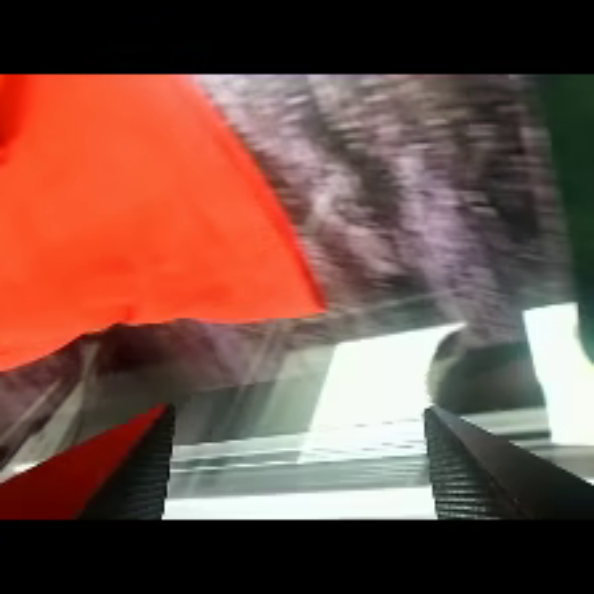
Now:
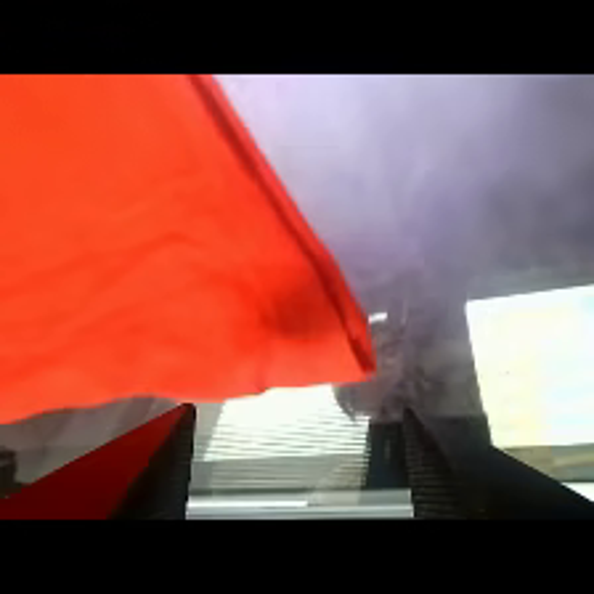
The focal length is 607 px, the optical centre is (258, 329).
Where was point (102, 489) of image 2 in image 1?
on the gripper
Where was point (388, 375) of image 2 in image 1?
moved
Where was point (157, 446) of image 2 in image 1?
on the gripper
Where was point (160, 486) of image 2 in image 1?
on the gripper
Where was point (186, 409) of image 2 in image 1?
on the gripper
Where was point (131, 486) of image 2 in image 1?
on the gripper
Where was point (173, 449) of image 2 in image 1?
on the gripper
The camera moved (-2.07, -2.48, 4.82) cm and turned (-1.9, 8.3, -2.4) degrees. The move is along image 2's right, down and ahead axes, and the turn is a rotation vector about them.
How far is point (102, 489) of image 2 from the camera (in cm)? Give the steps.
In image 1: it moves with the camera, so can't triangulate
Estimated depth ≈ 10.9 cm
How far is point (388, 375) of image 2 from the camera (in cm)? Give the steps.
In image 1: it moved, so can't triangulate
Estimated depth ≈ 21.1 cm
